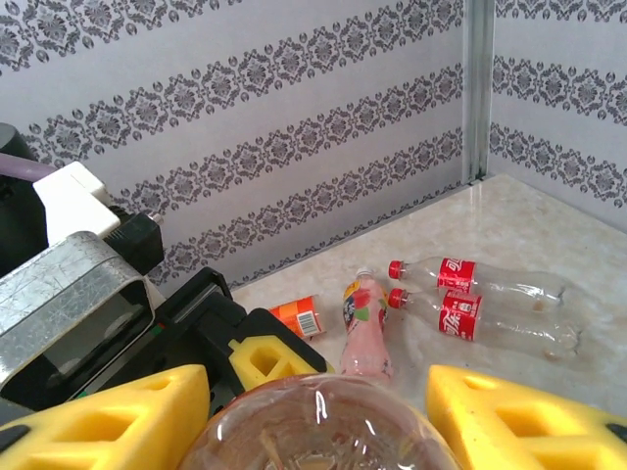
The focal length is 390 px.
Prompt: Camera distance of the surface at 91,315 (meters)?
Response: Maybe 0.112 meters.

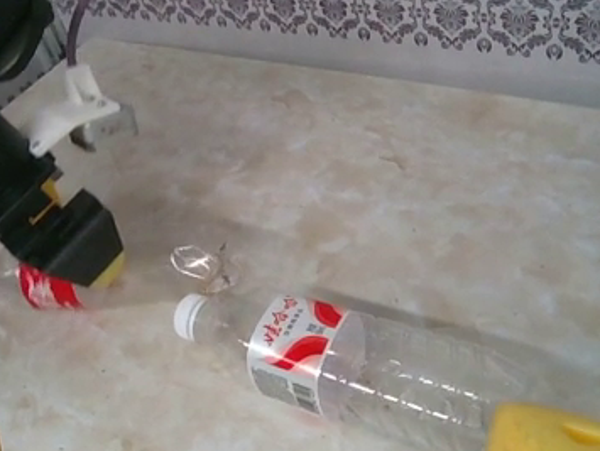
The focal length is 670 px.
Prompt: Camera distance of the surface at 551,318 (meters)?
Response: Maybe 0.448 meters.

